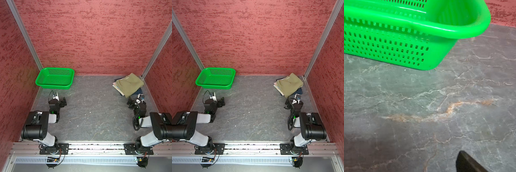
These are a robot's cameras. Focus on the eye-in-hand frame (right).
In camera coordinates, point (456,165) has a depth of 11 centimeters.
From the viewpoint of this photo, the green perforated basket @ (353,42) is 19 centimeters away.
Comparing point (492,156) and point (405,12), the more distant object is point (405,12).
By my estimate, point (438,112) is 21 centimeters from the camera.
The depth of point (456,142) is 19 centimeters.
